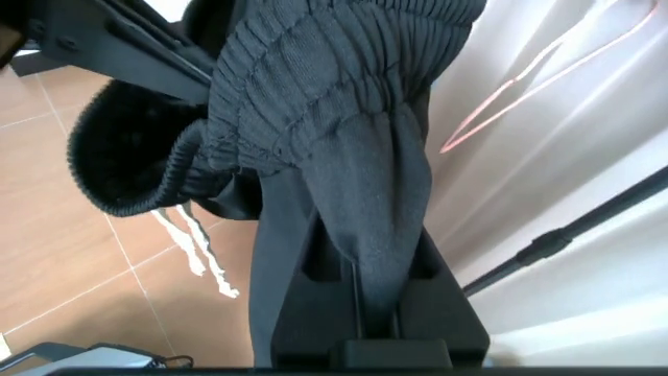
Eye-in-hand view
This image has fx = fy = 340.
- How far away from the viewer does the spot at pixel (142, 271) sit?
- 1127 mm.
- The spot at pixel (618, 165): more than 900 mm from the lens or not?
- Nope.
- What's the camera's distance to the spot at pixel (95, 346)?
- 790 mm.
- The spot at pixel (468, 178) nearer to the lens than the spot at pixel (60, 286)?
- Yep.
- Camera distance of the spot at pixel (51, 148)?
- 1280 mm.
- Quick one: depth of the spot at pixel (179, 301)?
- 1103 mm.
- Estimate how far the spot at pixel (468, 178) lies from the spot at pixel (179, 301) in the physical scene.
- 973 mm.
